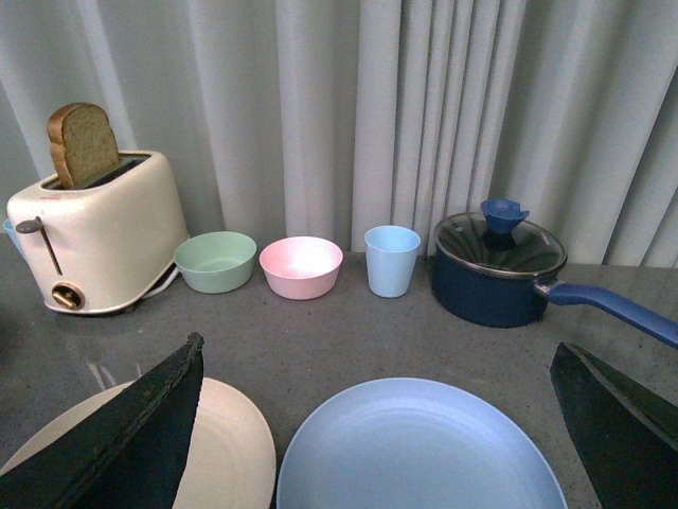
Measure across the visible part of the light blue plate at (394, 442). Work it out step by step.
Actual size ~ 20.9 cm
Edges: (290, 443), (533, 443)
Apparent size = 533 - 290 = 243 px
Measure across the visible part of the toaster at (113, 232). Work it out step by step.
Actual size ~ 21.2 cm
Edges: (29, 263), (180, 208)
Apparent size = sqrt((180 - 29)**2 + (263 - 208)**2) = 161 px
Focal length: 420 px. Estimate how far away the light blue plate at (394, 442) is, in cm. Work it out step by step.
Distance = focal length * actual size / apparent size = 420 * 20.9 / 243 = 36.1 cm
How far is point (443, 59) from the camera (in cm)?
52.3
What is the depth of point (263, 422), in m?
0.373
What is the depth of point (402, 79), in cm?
54.5
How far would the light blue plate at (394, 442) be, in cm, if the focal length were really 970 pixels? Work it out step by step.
Distance = focal length * actual size / apparent size = 970 * 20.9 / 243 = 83.4 cm
